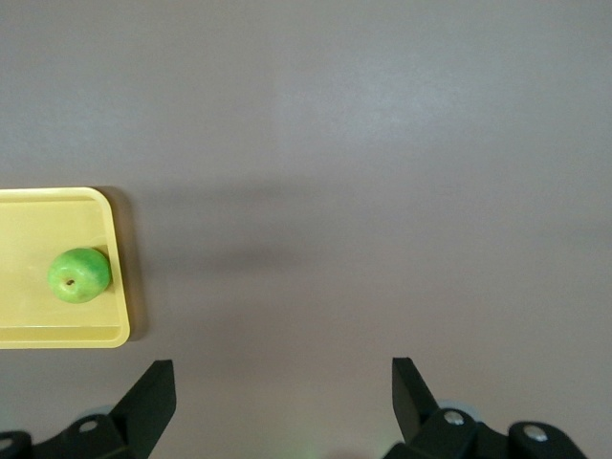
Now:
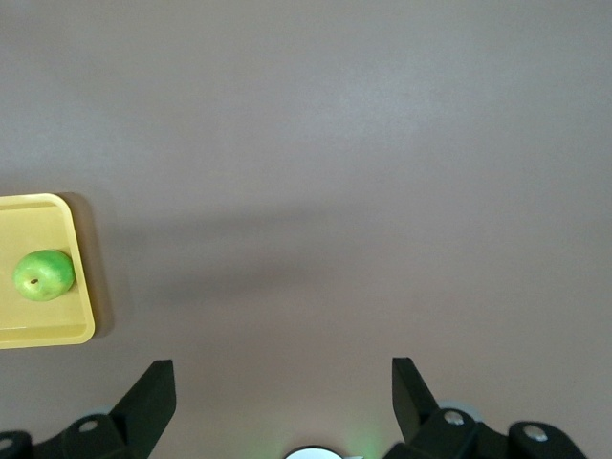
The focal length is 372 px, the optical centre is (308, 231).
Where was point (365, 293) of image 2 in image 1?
[423, 307]
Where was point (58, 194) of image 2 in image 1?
[98, 188]
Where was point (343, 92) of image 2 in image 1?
[419, 90]
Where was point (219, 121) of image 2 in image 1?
[278, 117]
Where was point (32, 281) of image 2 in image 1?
[68, 282]
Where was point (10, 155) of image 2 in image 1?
[47, 143]
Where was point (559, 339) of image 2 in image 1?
out of view
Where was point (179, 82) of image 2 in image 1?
[236, 71]
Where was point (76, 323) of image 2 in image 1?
[110, 326]
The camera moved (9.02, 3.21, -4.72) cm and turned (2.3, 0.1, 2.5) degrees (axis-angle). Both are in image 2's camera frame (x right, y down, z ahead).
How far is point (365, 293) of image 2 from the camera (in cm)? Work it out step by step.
In image 1: (423, 307)
Lens distortion: small
Corrected for the turn = (423, 307) rotated by (-2.3, -0.1, -2.5) degrees = (427, 318)
Shift in x = 427 - 365 = 62 px
Pixels from centre = 427 - 308 = 119 px
Depth = (focal length · move right - pixels from centre · move ahead) / shift = (372 · 9.02 - 119 · (-4.72)) / 62 = (3355.44 - (-561.68)) / 62 = 3917.12 / 62 = 63.2 cm
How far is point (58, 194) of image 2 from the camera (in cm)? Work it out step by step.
In image 1: (98, 188)
Lens distortion: small
Corrected for the turn = (98, 188) rotated by (-2.3, -0.1, -2.5) degrees = (96, 212)
Shift in x = 96 - 58 = 38 px
Pixels from centre = 96 - 308 = -212 px
Depth = (focal length · move right - pixels from centre · move ahead) / shift = (372 · 9.02 - (-212) · (-4.72)) / 38 = (3355.44 - 1000.64) / 38 = 2354.8 / 38 = 62.0 cm
